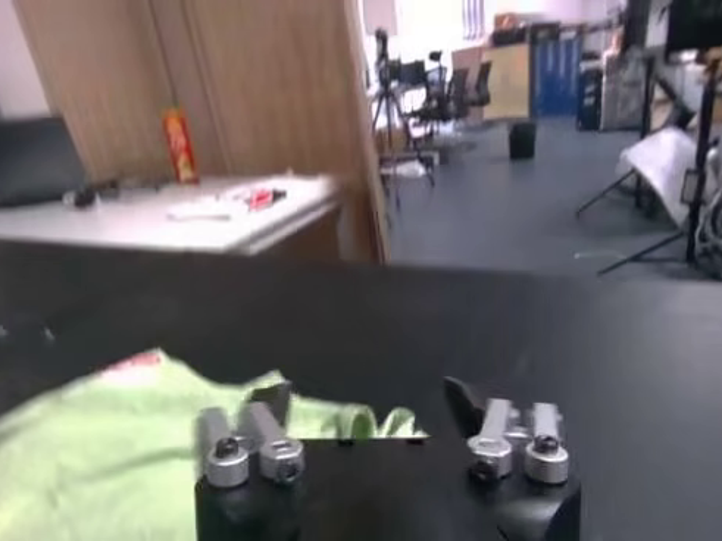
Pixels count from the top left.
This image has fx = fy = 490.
**Question:** Find the depth of the green cloth near (65, 447). Measure in inches. Answer in a sentence.
**Answer:** The camera sees the green cloth near (65, 447) at a depth of 12 inches.

**Question:** Which one is more distant from the lens: the point at (159, 318) or the point at (508, 237)? Answer in a sentence.
**Answer:** As for the point at (159, 318) and the point at (508, 237), the farther away is the point at (508, 237).

**Question:** Which is closest to the camera between the point at (628, 155) and the point at (449, 147)? Answer in a sentence.
**Answer:** In the comparison between the point at (628, 155) and the point at (449, 147), the closer to the camera is the point at (628, 155).

**Question:** camera to the point at (609, 338) distance pls
Measure in inches. Answer in a sentence.
**Answer:** The distance from the camera to the point at (609, 338) is 16 inches.

